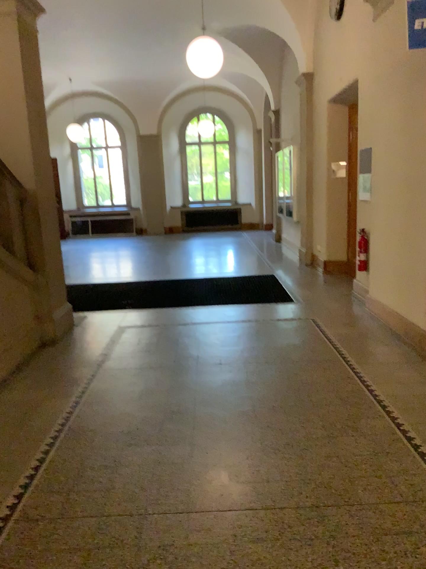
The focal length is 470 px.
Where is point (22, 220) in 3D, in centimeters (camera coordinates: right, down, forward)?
(-176, -54, 439)

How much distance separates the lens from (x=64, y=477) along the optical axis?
2461 millimetres

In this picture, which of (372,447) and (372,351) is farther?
(372,351)

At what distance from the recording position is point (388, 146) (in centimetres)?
450

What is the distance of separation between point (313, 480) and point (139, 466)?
2.97 ft

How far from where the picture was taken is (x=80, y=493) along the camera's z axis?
2330 mm

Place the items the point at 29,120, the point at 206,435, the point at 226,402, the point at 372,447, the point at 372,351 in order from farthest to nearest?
1. the point at 29,120
2. the point at 372,351
3. the point at 226,402
4. the point at 206,435
5. the point at 372,447

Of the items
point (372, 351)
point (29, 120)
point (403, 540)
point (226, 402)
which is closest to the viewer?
point (403, 540)

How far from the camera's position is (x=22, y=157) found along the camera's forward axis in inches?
175

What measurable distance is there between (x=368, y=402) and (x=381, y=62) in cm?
332

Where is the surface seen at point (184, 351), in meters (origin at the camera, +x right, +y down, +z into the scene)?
(-0.25, 0.66, 4.30)

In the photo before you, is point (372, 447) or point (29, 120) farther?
point (29, 120)

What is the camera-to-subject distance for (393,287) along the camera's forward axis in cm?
449

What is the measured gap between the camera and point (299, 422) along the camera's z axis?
2.92 meters

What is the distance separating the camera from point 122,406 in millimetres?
3238

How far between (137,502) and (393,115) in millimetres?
3872

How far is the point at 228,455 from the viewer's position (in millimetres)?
2604

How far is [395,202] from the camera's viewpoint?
4395mm

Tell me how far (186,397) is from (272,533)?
1.42 meters

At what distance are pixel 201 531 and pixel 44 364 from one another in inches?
99.7

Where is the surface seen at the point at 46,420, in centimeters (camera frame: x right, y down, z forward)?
(-108, 93, 309)

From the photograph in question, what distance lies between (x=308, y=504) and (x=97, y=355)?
2580mm
